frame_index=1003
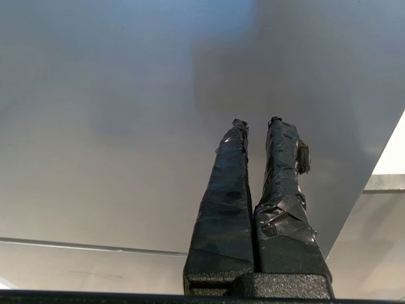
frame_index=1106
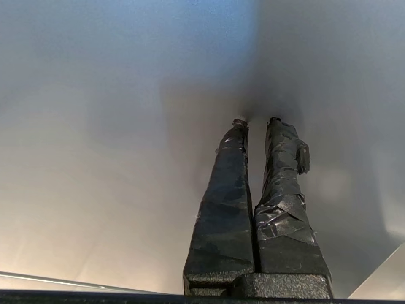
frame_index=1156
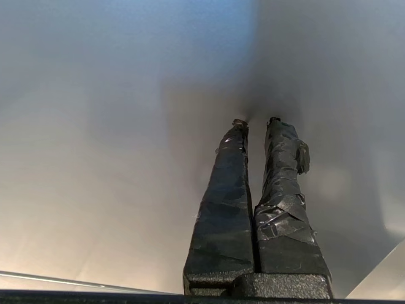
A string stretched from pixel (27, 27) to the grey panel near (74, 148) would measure 6.8 centimeters.
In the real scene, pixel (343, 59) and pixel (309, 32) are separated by 1.8 centimeters, point to point.
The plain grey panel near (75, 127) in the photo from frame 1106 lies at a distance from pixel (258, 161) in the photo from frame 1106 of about 10.2 centimeters.
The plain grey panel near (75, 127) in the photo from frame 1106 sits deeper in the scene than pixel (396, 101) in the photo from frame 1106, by 4.1 centimeters.
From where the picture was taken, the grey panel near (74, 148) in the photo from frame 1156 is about 16.2 centimeters away.
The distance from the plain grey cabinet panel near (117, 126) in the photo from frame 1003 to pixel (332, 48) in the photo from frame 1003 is 16.5 centimeters.
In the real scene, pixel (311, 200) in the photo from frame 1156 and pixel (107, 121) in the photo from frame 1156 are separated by 12.5 centimeters, point to point.
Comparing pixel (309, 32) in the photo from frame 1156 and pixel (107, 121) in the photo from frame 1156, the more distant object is pixel (107, 121) in the photo from frame 1156.
